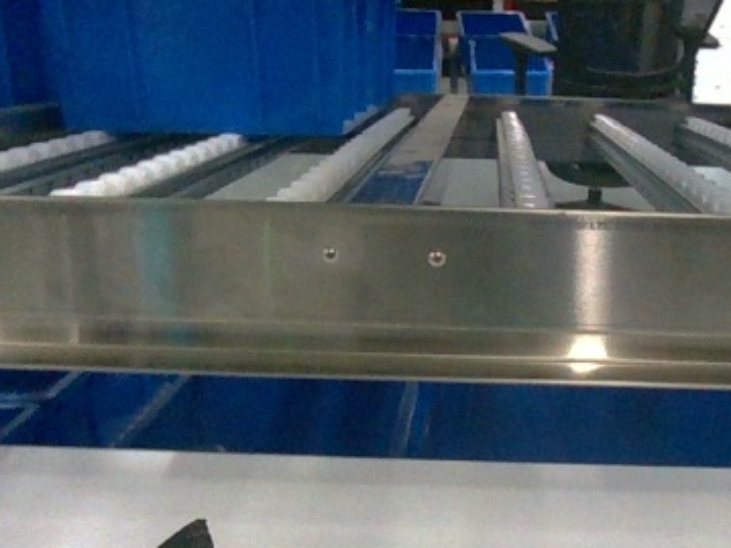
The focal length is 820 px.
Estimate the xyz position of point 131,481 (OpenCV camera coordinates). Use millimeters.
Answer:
(-145, 131, 520)

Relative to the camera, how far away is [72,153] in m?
0.90

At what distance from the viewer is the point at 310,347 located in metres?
0.46

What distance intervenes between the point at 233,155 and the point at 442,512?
0.52 metres

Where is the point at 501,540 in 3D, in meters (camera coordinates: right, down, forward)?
(0.078, 0.154, 0.451)

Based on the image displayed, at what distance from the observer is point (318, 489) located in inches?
19.78

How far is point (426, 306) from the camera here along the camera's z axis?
17.58 inches

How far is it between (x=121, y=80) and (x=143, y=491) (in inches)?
23.07

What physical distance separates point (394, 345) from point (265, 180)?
0.46 metres

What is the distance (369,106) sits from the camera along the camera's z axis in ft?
3.51

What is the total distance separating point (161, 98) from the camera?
972 millimetres

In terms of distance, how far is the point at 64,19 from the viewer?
0.95m

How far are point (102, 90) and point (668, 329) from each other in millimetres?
741

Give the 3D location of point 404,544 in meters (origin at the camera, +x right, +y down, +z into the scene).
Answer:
(0.022, 0.155, 0.453)

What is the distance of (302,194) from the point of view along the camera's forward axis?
1.991 feet

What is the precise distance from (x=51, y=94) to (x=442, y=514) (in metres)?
0.85

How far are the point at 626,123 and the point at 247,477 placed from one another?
1.01 metres

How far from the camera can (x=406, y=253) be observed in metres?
0.44
